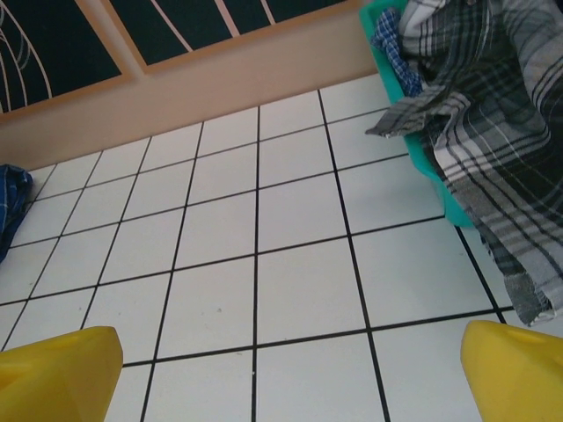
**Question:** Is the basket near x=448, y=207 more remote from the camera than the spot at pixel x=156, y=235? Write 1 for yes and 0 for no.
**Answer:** 0

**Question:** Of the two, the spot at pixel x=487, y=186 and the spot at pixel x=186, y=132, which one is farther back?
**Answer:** That would be the spot at pixel x=186, y=132.

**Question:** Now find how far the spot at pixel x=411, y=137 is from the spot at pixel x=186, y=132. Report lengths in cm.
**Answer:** 42.0 centimeters or so.

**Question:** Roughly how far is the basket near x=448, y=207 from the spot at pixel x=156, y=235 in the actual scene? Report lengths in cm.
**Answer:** roughly 33.3 centimeters

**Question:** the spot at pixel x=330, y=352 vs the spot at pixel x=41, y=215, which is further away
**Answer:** The spot at pixel x=41, y=215 is further away.

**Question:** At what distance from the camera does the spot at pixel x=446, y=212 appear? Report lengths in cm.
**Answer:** 31.7 centimeters from the camera.

